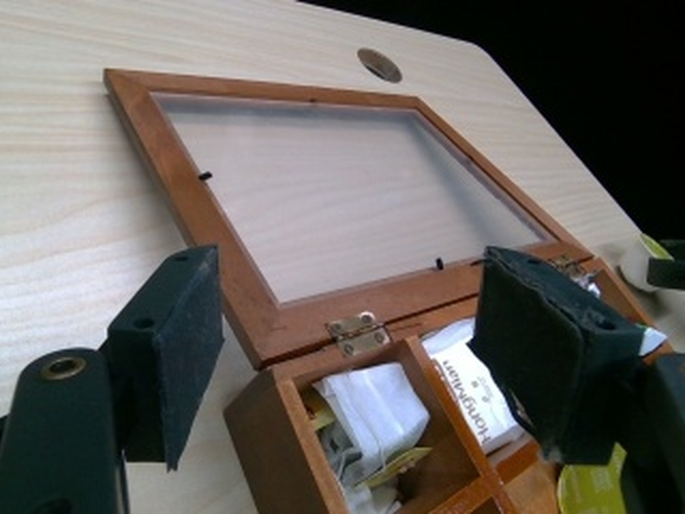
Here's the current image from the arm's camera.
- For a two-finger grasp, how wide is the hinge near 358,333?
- About 14 mm, judging by the image.
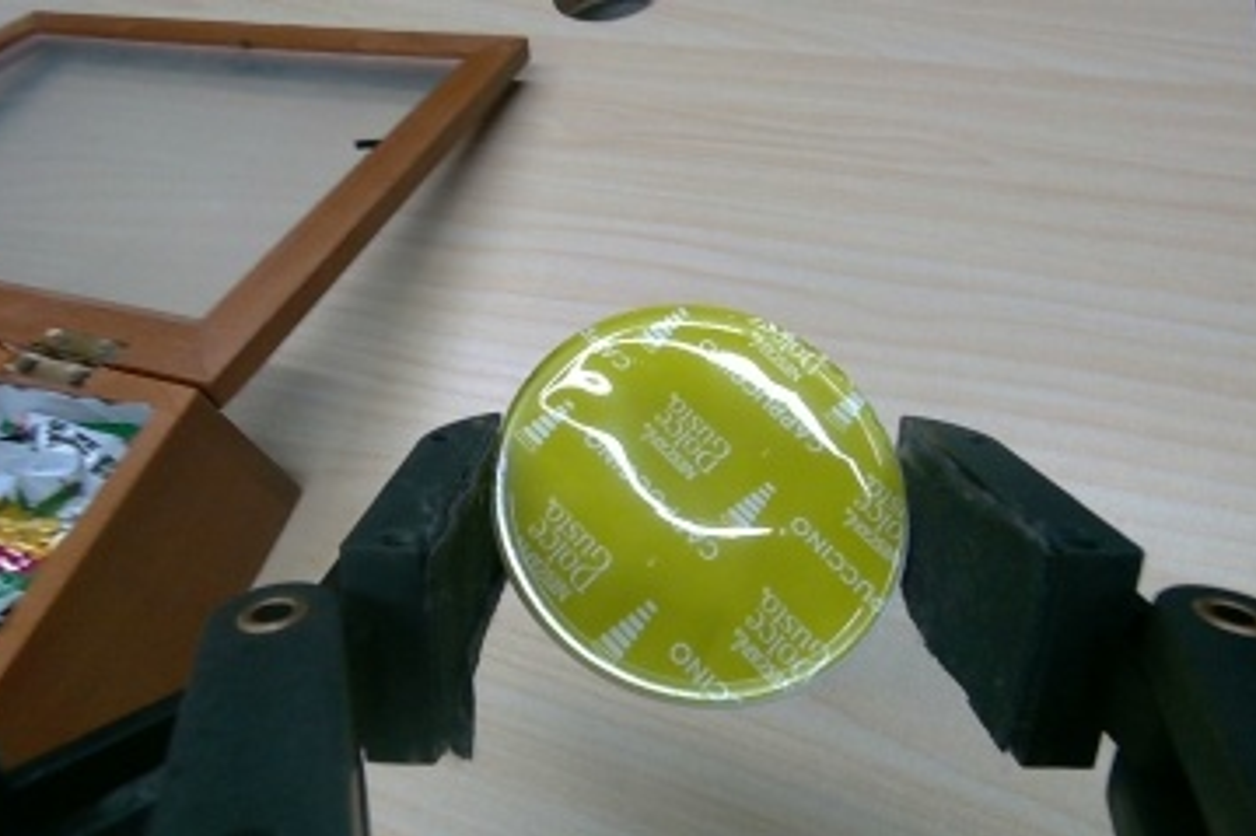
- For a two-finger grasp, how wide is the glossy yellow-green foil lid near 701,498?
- About 46 mm, judging by the image.
